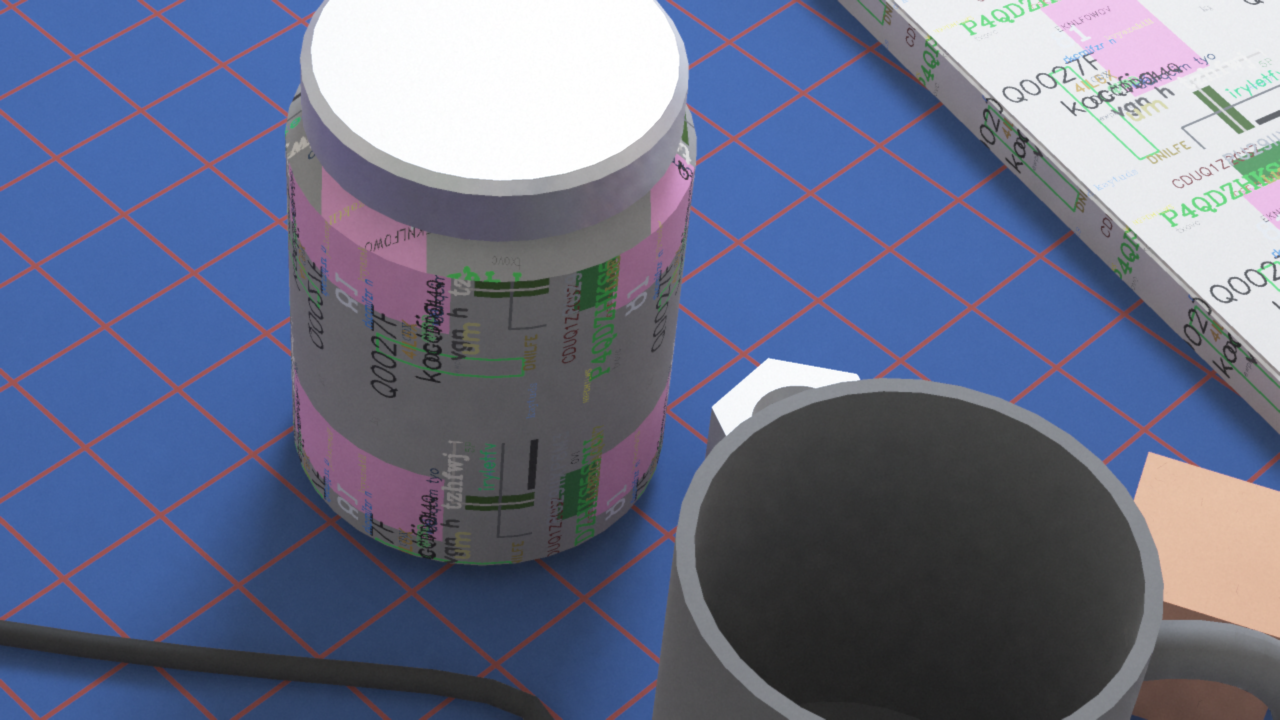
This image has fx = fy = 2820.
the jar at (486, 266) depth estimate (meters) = 0.494
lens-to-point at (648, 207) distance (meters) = 0.506
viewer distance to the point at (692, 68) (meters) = 0.666
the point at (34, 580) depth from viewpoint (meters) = 0.550
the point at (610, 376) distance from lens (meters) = 0.525
